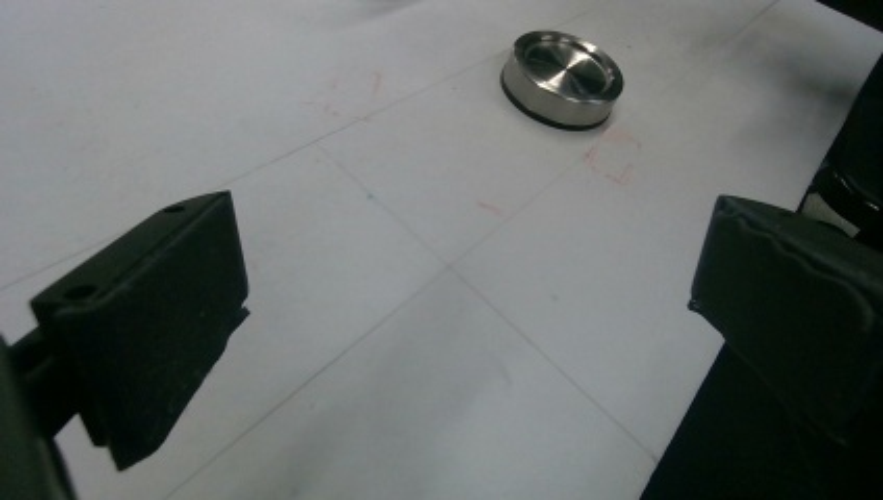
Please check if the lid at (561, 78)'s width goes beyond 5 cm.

yes

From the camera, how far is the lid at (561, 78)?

26.4 cm

